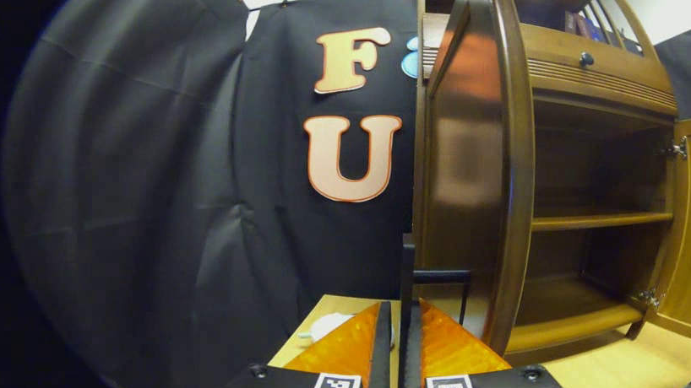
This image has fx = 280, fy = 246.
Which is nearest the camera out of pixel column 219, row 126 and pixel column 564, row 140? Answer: pixel column 564, row 140
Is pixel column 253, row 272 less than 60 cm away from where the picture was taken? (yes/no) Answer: No.
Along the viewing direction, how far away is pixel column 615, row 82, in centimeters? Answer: 25.2
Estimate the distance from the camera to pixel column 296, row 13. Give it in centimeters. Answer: 91.6
